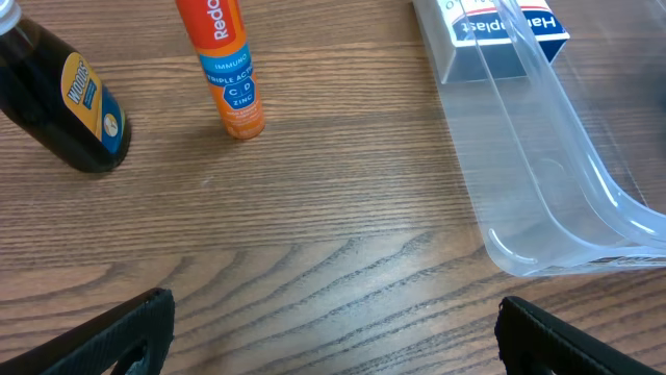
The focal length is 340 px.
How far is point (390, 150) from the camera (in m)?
0.227
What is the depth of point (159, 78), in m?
0.251
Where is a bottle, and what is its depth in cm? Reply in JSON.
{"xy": [58, 103], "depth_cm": 16.4}
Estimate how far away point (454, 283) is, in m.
0.188
